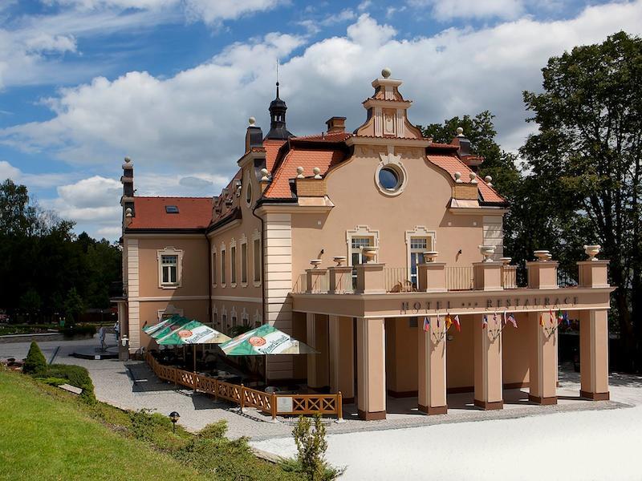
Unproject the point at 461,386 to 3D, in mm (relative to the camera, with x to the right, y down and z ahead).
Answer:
(4985, 5155, 24047)

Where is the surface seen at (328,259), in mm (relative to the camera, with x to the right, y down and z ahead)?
(272, 672, 24219)

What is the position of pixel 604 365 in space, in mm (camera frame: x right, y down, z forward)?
(9160, 4029, 21938)

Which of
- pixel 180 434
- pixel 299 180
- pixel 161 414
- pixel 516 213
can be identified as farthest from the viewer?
pixel 516 213

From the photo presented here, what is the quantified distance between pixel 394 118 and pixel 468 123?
17854 millimetres

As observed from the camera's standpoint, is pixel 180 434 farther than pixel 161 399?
No

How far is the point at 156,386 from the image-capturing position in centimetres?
2623

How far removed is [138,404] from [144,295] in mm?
14122

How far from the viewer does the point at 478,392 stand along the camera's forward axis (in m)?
20.8

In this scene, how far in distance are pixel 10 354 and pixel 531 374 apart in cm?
3138

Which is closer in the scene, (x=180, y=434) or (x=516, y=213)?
(x=180, y=434)

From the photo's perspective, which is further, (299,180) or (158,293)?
(158,293)

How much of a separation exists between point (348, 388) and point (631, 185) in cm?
1597

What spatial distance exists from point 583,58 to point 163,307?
77.6ft

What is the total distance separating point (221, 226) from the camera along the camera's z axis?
31891 mm

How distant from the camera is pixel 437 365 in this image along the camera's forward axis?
64.9 ft

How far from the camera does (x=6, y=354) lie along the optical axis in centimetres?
4041

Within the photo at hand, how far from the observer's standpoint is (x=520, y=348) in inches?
967

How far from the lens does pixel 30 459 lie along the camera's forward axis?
11.3 meters

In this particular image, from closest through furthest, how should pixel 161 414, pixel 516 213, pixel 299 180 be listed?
1. pixel 161 414
2. pixel 299 180
3. pixel 516 213

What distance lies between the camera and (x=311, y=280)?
23.0m

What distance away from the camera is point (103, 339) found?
135 feet

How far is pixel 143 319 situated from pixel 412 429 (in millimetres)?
20896
